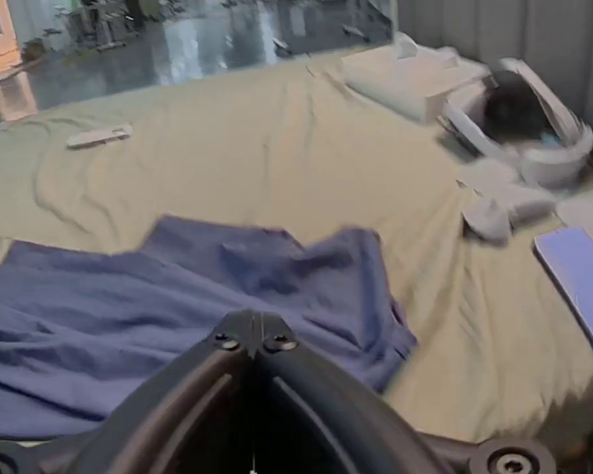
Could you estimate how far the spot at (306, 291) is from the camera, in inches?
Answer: About 14.6 inches.
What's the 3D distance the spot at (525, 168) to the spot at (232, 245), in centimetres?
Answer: About 41.1 centimetres.
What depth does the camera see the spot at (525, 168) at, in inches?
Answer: About 18.4 inches.
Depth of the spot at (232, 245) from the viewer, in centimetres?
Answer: About 43.2 centimetres.
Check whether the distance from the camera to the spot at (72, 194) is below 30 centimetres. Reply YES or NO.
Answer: NO.
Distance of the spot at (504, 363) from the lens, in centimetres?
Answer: About 30.6 centimetres.
